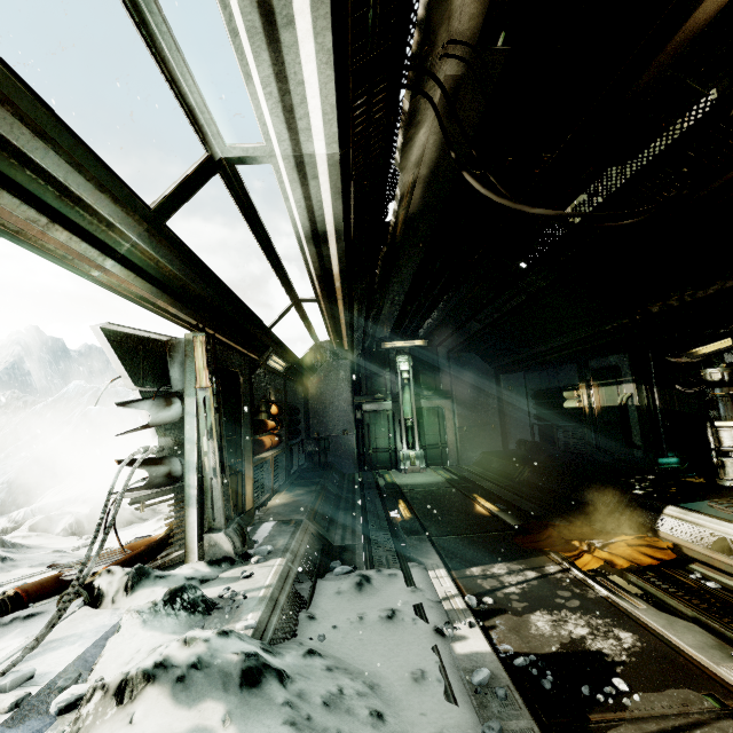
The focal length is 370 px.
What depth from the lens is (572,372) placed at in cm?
1055

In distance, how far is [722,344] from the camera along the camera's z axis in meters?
5.71

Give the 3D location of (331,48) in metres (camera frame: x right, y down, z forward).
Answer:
(-0.19, -1.75, 2.02)

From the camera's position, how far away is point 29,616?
3654 mm

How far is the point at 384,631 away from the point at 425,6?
4770 mm

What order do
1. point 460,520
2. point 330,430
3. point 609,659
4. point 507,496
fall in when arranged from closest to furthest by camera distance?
1. point 609,659
2. point 460,520
3. point 507,496
4. point 330,430

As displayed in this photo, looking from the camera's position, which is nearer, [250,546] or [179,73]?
[179,73]

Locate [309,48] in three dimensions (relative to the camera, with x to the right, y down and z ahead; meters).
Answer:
(-0.31, -1.74, 2.01)

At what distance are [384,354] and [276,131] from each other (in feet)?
36.4

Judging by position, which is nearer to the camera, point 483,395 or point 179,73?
point 179,73

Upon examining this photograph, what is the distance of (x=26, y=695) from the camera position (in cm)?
225

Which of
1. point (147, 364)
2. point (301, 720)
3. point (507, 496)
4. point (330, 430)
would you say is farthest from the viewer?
point (330, 430)

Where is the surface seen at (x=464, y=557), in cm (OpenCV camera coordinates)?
(135, 264, 507)

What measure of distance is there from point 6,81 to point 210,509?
3.94 meters

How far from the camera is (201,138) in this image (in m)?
2.53

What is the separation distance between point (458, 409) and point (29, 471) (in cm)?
1600

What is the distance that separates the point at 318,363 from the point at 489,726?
10777 mm

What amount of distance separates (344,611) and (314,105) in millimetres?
4385

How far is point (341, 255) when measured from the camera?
183 inches

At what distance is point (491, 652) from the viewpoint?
302 centimetres

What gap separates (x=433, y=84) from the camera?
2.93 m

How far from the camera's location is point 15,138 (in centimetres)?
172

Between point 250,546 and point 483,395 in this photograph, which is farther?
point 483,395
